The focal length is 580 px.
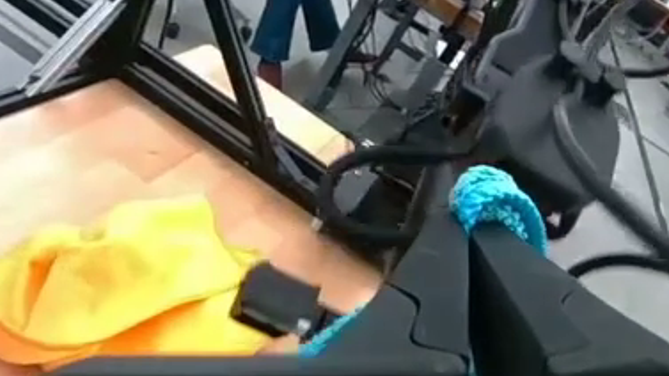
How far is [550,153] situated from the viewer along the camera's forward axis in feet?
0.827

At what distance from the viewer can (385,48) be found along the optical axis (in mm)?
2689

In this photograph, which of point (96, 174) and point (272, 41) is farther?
point (272, 41)

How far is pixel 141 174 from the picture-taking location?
1.981ft

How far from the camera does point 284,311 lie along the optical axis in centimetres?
26.3

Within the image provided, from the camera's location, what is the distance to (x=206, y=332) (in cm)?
46.4

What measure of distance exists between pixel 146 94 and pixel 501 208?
2.165ft

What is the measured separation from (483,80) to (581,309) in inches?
11.33

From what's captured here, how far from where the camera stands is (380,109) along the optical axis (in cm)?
250.8

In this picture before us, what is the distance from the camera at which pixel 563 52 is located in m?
0.260

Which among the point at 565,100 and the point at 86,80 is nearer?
the point at 565,100

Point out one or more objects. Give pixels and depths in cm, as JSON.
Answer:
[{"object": "teal towel", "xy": [495, 203], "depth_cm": 9.9}]

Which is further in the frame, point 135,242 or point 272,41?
point 272,41

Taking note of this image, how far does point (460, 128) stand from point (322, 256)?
315 mm

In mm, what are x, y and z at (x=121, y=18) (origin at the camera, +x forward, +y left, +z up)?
(655, 234, 189)

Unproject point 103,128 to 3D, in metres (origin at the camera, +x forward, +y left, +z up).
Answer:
(0.631, 0.240, 0.064)

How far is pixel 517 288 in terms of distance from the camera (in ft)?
0.241

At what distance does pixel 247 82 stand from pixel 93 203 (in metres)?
0.199
